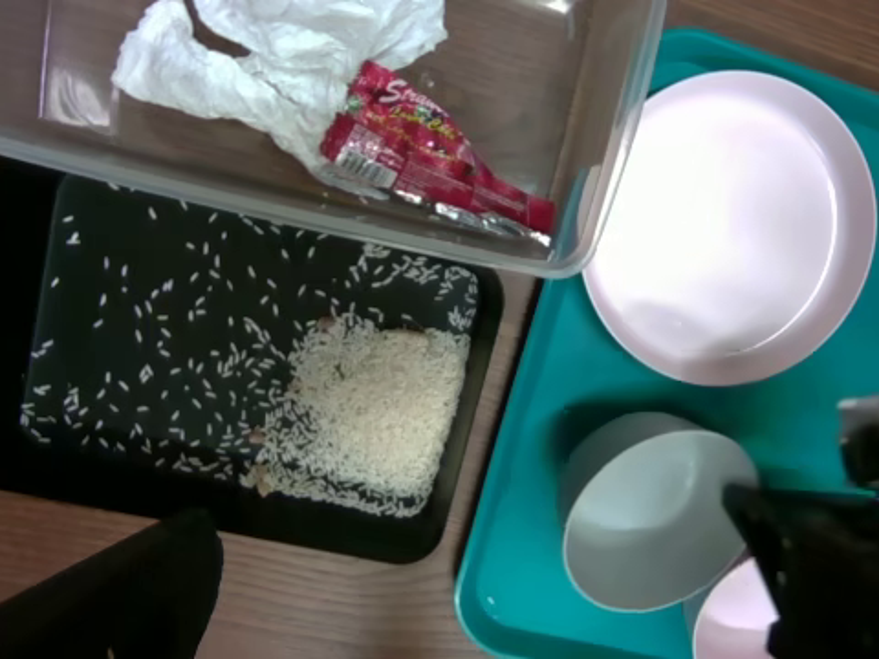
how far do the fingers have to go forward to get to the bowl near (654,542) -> Roughly 0.21 meters.
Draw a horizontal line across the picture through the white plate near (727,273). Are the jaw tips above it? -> No.
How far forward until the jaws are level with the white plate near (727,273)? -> Roughly 0.28 meters.
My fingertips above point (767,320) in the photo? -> No.
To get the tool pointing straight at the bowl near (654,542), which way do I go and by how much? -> Right by 0.09 meters, then down by 0.22 meters.
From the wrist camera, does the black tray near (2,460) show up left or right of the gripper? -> Left.
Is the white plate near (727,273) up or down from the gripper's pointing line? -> Down.
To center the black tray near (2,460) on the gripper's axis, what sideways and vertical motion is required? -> Left by 0.30 meters, then down by 0.15 meters.
